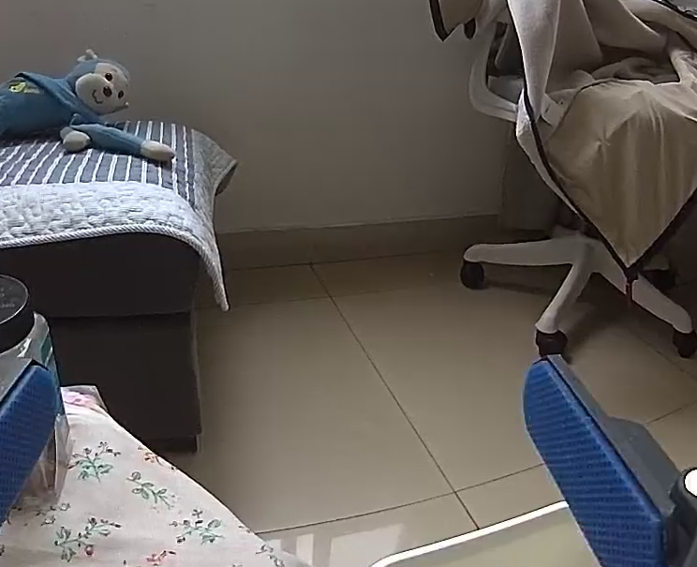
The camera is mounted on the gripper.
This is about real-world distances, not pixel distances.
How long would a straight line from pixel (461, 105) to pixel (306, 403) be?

approx. 0.83 meters

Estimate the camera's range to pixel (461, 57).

approx. 1.30 meters

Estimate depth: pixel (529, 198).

approx. 1.43 meters

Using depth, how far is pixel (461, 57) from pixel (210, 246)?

approx. 0.90 meters

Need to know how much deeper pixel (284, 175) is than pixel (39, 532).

approx. 0.94 meters

